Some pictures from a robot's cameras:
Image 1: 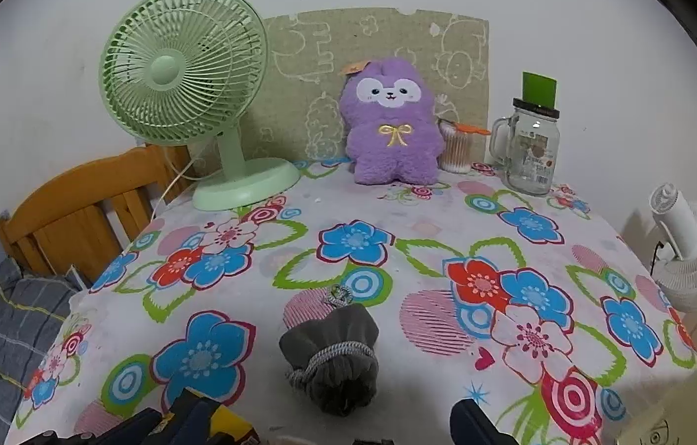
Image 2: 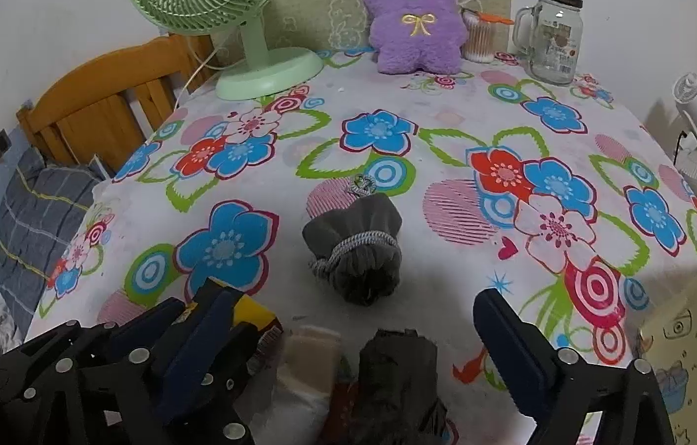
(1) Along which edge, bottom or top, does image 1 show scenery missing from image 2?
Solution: top
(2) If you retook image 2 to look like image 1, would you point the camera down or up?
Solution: up
